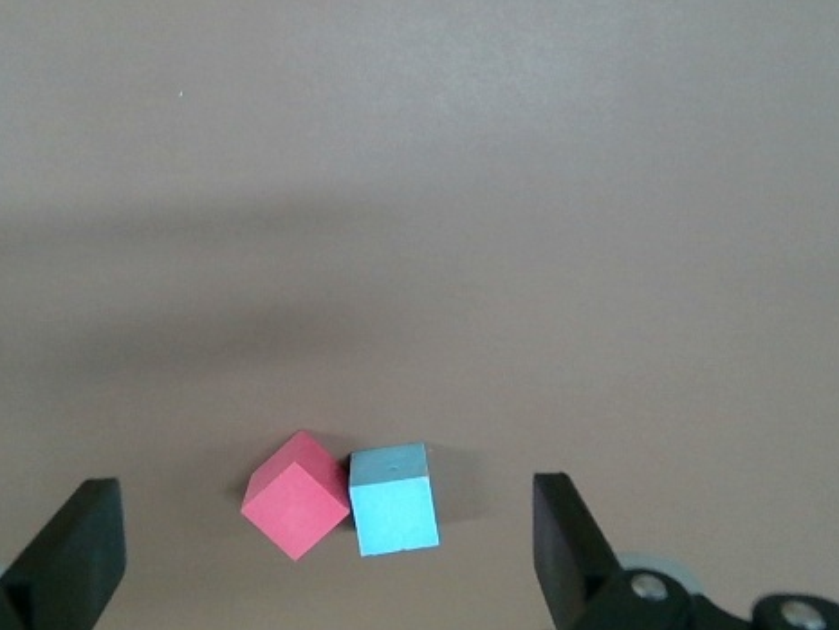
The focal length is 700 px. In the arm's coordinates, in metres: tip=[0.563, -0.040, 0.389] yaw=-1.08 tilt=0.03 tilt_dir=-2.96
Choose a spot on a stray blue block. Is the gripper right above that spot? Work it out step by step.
Stray blue block: at (390, 481)
Going straight down, the gripper lands at: (361, 235)
Error right in the picture ≈ 0.019 m
Error up in the picture ≈ -0.183 m
Picture right, in the arm's axes = (cos(yaw), sin(yaw)) = (cos(-1.08), sin(-1.08)) = (0.471, -0.882)
Picture up, in the arm's axes = (-sin(yaw), cos(yaw)) = (0.882, 0.471)
Move = error right × picture right + error up × picture up = 0.019 × (0.471, -0.882) + (-0.183) × (0.882, 0.471) = (-0.152, -0.103) m
Target = tip + move = (0.563, -0.040) + (-0.152, -0.103) = (0.411, -0.143) m
Distance to move = √((-0.152)² + (-0.103)²) = 0.184 m
Lined up (within 0.02 m)? 0.184 ≥ 0.02, so no
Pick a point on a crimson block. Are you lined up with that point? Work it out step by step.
Crimson block: at (296, 493)
Going straight down, the gripper lands at: (361, 235)
Error right in the picture ≈ -0.052 m
Error up in the picture ≈ -0.188 m
Picture right, in the arm's axes = (cos(yaw), sin(yaw)) = (cos(-1.08), sin(-1.08)) = (0.471, -0.882)
Picture up, in the arm's axes = (-sin(yaw), cos(yaw)) = (0.882, 0.471)
Move = error right × picture right + error up × picture up = -0.052 × (0.471, -0.882) + (-0.188) × (0.882, 0.471) = (-0.190, -0.043) m
Target = tip + move = (0.563, -0.040) + (-0.190, -0.043) = (0.373, -0.083) m
Distance to move = √((-0.190)² + (-0.043)²) = 0.195 m
Lined up (within 0.02 m)? 0.195 ≥ 0.02, so no
